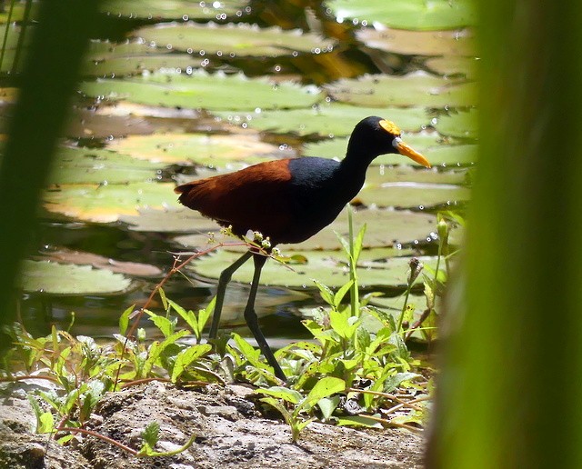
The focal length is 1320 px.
Prompt: Estimate depth: the bird. [millimetres] Number only.
Response: 883

